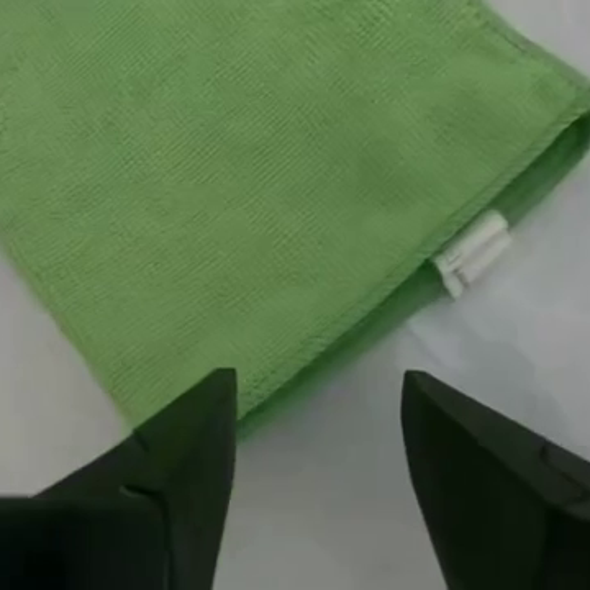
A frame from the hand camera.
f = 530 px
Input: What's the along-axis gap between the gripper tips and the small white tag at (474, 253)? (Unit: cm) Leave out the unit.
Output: 4
